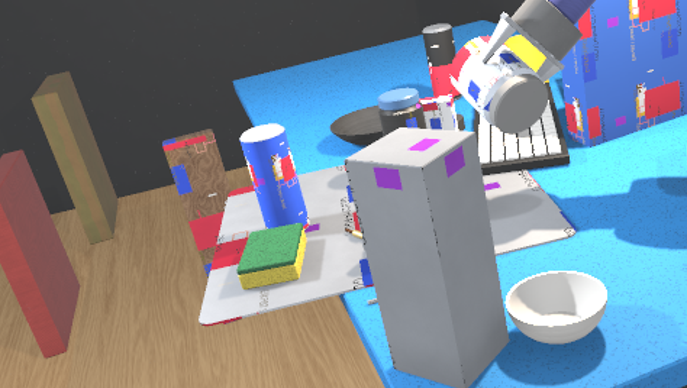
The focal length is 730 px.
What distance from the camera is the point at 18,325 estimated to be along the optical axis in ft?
8.880

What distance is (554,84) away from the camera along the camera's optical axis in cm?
128.1

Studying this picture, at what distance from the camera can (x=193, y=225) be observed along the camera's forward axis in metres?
2.237

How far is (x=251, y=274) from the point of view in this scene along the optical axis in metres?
0.811

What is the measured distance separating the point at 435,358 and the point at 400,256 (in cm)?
9.2

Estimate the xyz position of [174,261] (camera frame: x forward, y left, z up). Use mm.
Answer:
(2903, 629, -255)

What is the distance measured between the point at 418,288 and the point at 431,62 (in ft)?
2.640

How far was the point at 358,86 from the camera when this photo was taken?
156.7cm

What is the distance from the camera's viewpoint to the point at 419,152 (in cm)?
53.2

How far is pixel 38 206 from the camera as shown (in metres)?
2.652

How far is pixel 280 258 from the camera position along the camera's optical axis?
0.813 metres

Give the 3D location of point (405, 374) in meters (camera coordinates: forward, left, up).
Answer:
(0.616, -0.052, -0.151)

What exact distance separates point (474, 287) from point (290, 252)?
29.7 cm
